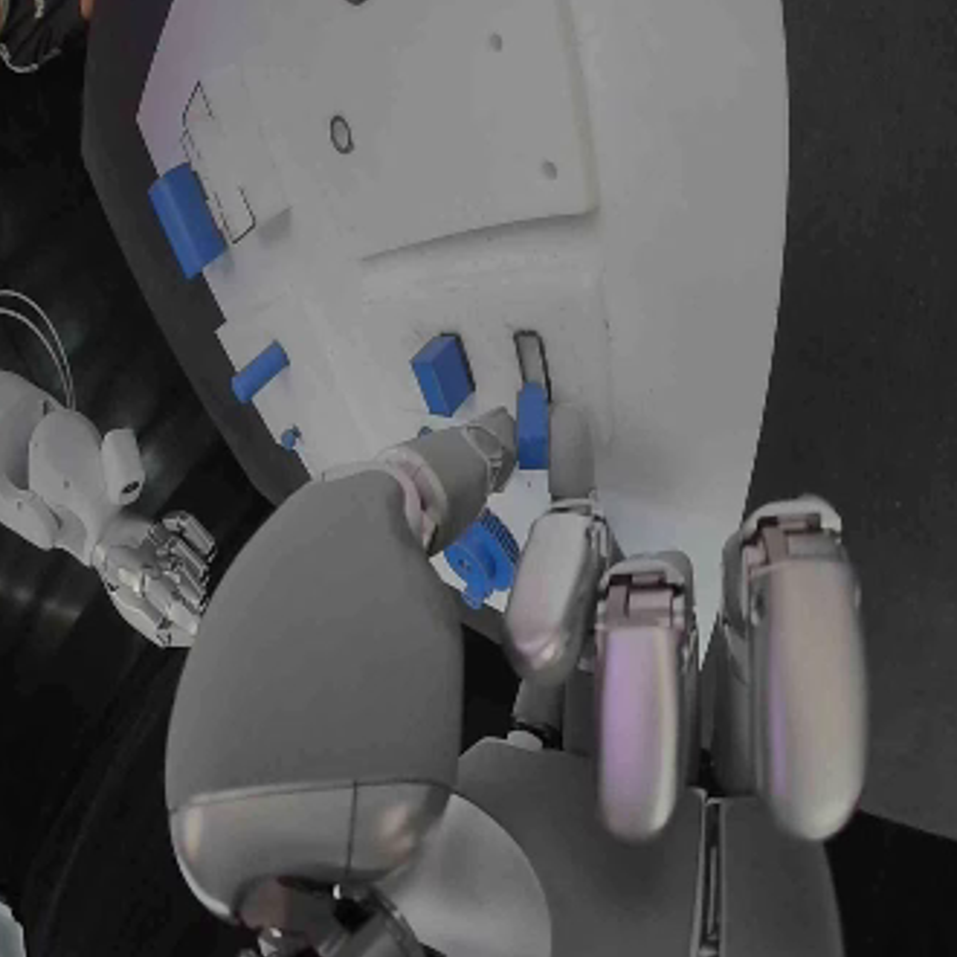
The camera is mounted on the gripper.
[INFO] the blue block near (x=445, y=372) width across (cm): 2.0
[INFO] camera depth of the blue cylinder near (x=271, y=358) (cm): 21.6
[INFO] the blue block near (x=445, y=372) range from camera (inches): 5.7
